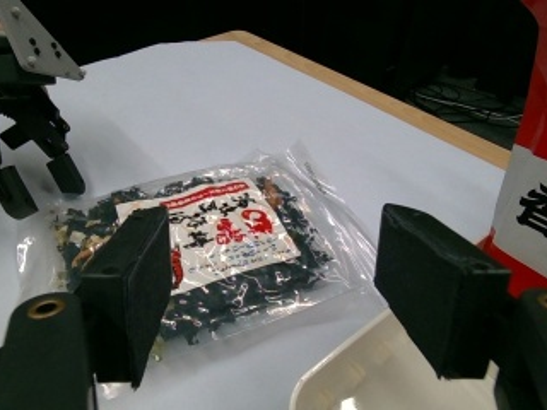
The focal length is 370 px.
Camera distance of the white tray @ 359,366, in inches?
Maybe 8.8 in.
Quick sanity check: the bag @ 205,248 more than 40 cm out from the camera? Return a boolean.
false
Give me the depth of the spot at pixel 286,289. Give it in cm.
Close to 26.3 cm.
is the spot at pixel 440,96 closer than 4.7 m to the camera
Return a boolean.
true
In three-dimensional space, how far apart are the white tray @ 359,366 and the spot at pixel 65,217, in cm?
Around 24.8 cm, point to point.
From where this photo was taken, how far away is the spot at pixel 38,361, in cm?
Approximately 5.0 cm.
